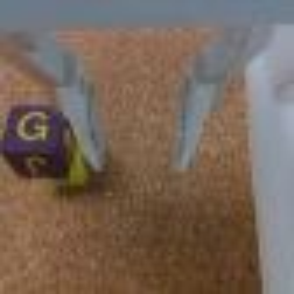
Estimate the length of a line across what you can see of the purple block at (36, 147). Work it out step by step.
Real span ~ 4.5 cm
Edge pixels: (36, 106), (36, 176)
Span in the image = 176 - 106 = 70 px
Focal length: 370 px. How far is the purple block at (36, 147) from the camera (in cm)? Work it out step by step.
Distance from the camera = focal length * real span / span in the image = 370 * 4.5 / 70 = 23.8 cm
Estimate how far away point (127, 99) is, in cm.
33.0
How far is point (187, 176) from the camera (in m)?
0.29
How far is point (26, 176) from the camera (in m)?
0.25
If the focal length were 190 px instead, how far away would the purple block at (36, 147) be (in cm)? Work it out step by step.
Distance from the camera = focal length * real span / span in the image = 190 * 4.5 / 70 = 12.2 cm
